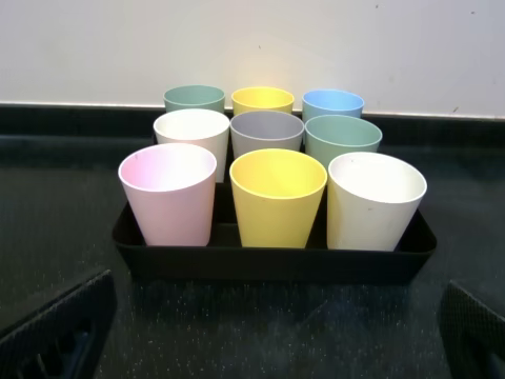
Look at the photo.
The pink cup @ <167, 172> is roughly 68 mm across.
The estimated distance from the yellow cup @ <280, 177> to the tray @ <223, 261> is 90 mm.
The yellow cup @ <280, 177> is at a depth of 304 mm.
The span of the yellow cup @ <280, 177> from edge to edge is 64 mm.
